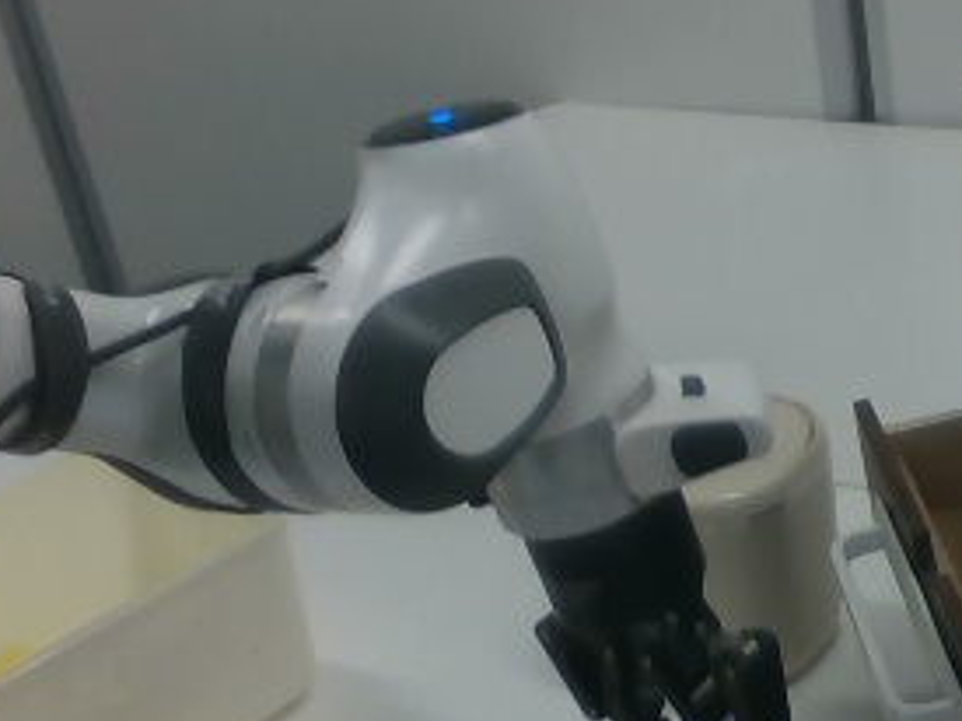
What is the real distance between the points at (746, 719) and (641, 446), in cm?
13.8
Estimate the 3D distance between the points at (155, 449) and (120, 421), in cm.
1.9
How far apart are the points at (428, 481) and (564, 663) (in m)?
0.229
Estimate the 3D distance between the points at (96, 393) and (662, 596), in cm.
25.5
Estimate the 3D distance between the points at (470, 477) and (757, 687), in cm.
19.3
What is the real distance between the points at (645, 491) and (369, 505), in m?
0.137
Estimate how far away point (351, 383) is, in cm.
78.6
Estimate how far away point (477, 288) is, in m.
0.818
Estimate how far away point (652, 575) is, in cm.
93.3
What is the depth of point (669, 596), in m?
0.942
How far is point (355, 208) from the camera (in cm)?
83.4
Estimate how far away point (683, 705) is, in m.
0.970
